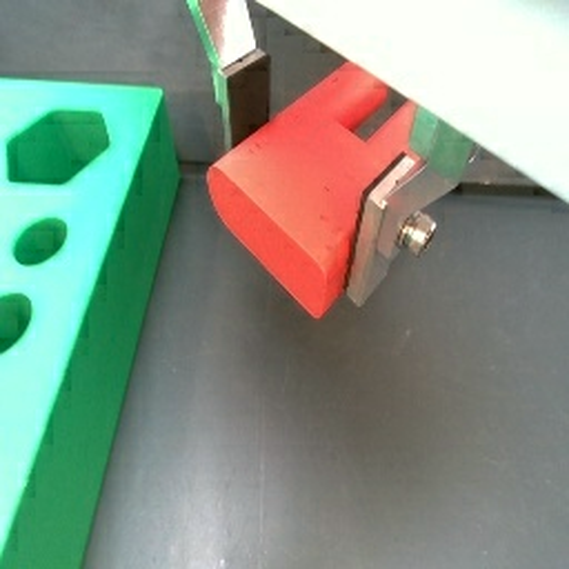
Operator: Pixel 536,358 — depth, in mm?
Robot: 182 mm
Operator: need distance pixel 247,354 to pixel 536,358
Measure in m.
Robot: 0.152 m
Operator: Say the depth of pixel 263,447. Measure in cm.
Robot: 15.9 cm
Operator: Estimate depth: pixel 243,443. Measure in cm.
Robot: 15.9 cm
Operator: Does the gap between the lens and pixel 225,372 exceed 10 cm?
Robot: Yes
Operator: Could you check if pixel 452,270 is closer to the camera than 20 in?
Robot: Yes
